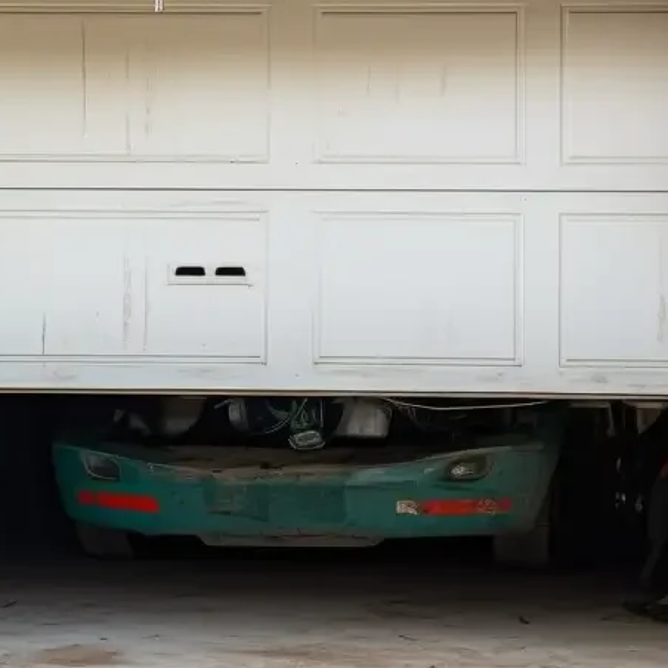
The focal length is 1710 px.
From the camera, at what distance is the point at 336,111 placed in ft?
19.8

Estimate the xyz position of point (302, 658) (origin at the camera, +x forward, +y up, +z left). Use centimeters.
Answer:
(643, -121, 12)

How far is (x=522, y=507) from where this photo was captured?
7.40 meters

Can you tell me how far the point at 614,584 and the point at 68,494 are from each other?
8.30 feet

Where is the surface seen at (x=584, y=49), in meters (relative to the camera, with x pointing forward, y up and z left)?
(6.01, 1.00, -0.87)

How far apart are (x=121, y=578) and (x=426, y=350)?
2.56 metres

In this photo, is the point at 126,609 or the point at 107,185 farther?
the point at 126,609

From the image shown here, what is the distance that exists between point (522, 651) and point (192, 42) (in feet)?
8.55

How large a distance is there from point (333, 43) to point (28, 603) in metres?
2.92

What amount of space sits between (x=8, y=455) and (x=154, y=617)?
350 cm

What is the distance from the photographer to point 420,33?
19.7ft

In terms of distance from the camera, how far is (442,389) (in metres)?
6.14

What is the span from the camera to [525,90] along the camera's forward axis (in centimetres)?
602

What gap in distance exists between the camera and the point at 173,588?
7784 mm

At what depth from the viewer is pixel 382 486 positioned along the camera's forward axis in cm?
720

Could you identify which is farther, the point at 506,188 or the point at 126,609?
the point at 126,609

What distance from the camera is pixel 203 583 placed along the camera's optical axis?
26.1ft

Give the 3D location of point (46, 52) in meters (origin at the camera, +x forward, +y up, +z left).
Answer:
(5.96, 0.99, 1.01)

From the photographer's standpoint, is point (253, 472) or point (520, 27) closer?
point (520, 27)

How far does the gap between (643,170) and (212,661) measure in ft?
7.80

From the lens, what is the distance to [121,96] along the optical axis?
598cm
